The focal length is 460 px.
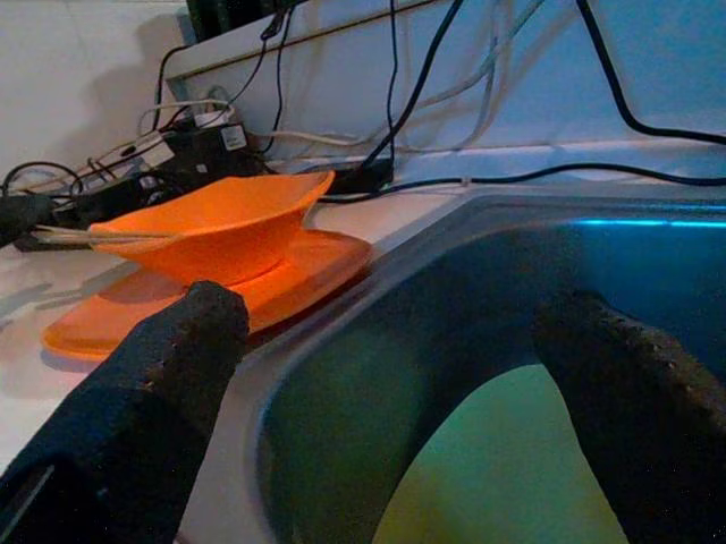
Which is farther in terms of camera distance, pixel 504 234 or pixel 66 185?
pixel 66 185

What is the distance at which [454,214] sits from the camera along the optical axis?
1.489 ft

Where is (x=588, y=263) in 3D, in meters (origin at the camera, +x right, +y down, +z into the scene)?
(0.199, -0.004, 0.396)

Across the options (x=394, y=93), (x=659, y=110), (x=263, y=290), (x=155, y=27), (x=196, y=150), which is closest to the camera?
(x=263, y=290)

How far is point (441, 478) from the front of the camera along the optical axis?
1.093 feet

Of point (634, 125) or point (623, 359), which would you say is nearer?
point (623, 359)

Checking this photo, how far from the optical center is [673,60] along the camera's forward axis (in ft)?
1.24

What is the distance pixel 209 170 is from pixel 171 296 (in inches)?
15.55

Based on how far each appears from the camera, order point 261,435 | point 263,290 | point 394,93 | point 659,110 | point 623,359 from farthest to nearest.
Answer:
1. point 394,93
2. point 659,110
3. point 263,290
4. point 261,435
5. point 623,359

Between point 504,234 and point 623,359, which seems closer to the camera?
point 623,359

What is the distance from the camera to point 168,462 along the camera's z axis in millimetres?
68

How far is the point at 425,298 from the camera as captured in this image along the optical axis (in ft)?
1.21

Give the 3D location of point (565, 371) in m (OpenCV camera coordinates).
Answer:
(0.041, 0.021, 0.092)

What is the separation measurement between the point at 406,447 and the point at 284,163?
1.711 feet

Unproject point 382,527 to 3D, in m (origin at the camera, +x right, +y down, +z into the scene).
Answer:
(0.015, 0.191, 0.331)

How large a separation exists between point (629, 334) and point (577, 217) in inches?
13.90

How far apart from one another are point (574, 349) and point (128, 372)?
7.9 cm

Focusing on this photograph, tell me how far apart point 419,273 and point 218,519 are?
0.24m

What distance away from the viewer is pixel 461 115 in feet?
1.72

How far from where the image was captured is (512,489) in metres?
0.29

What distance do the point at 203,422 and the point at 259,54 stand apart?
0.72 metres

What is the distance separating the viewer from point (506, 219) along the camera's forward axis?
0.42 metres

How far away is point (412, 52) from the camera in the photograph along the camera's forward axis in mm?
516
